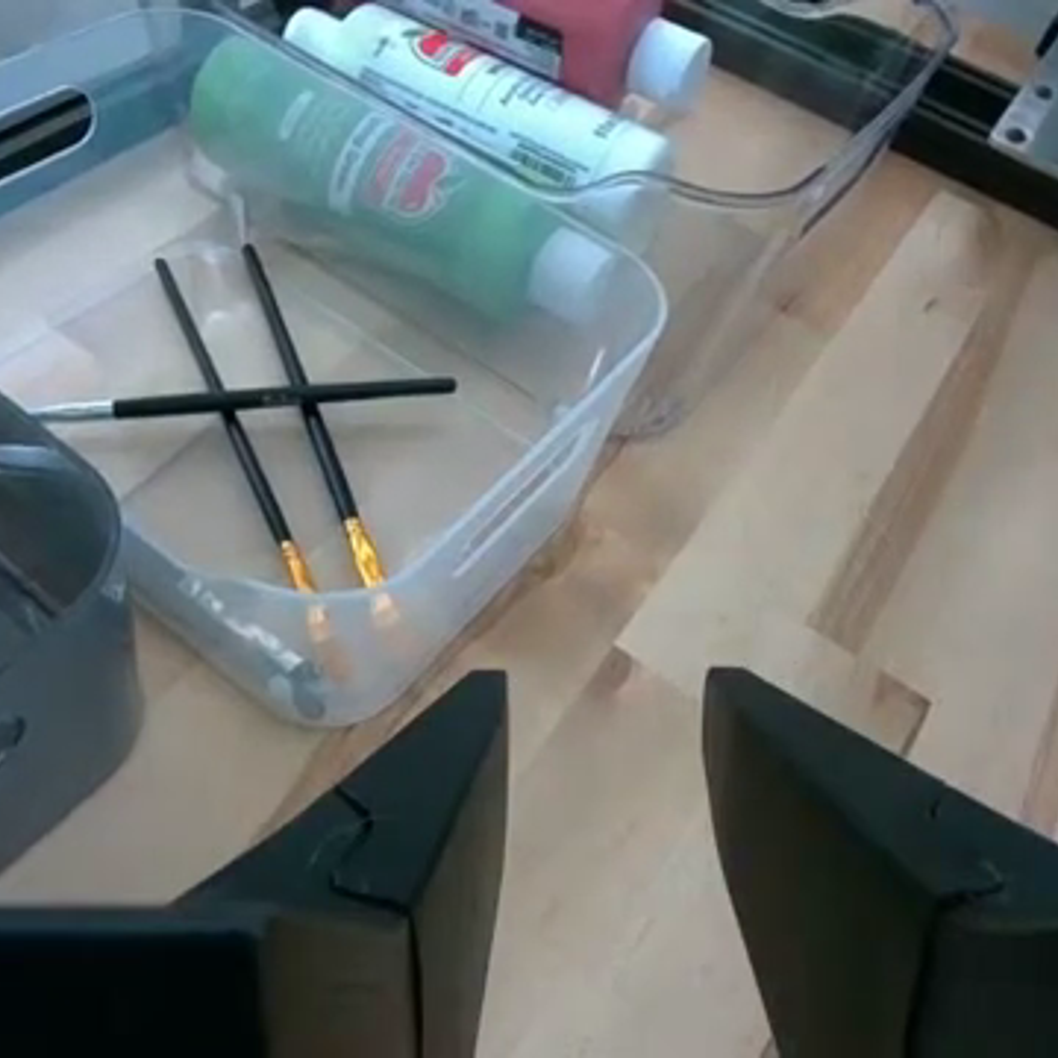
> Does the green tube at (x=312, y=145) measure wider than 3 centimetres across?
yes
